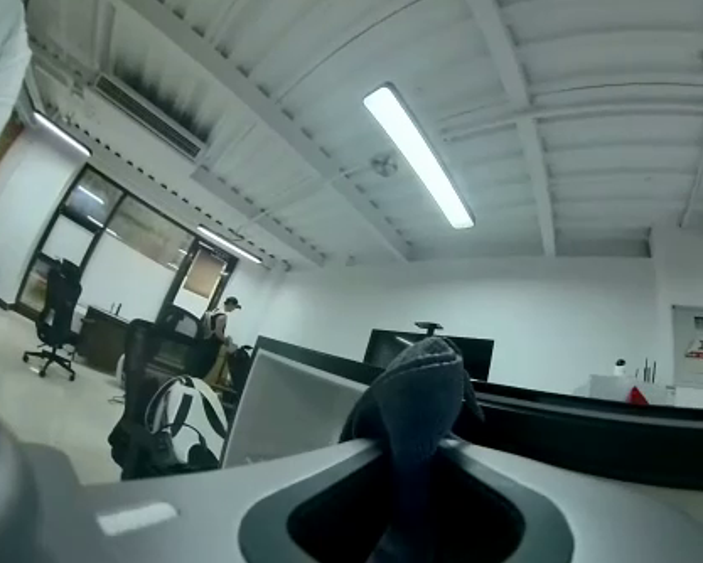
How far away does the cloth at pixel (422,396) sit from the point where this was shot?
6.7cm.
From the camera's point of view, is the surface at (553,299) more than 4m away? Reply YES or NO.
NO.
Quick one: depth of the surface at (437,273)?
280.9cm.
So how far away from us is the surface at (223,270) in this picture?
462.3cm.
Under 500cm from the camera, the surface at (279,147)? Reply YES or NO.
YES.
